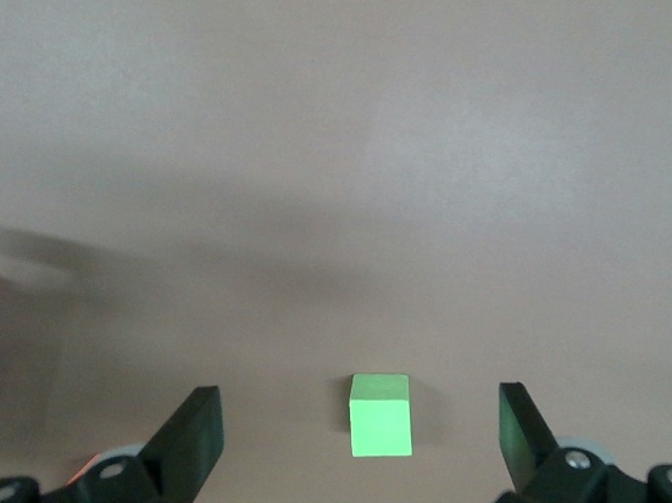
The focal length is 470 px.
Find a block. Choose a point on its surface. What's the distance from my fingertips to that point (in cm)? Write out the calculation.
Where the fingertips would meet: at (362, 390), depth ≈ 16.4 cm
Block: at (381, 414), depth ≈ 45.9 cm
Forward = object depth − fingertip depth = 45.9 − 16.4 = 29.5 cm
Right of the fingertips ≈ -0.1 cm
Down from the fingertips ≈ 13.2 cm
Distance = √(forward² + right² + down²) = √(29.5² + (-0.1)² + 13.2²) = 32.3 cm
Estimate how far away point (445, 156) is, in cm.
49.4
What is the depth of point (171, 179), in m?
0.498
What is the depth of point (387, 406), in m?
0.459
